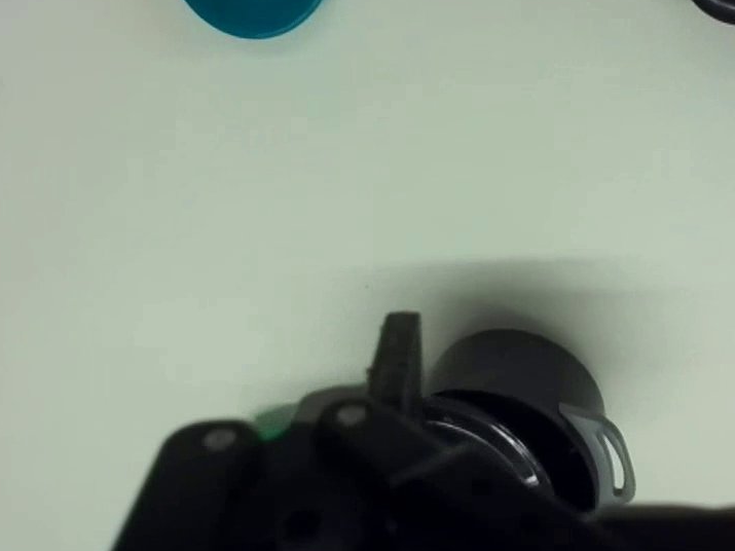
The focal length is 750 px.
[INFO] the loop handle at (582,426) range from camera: 358mm
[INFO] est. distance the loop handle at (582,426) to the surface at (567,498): 39mm
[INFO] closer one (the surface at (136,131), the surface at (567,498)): the surface at (567,498)
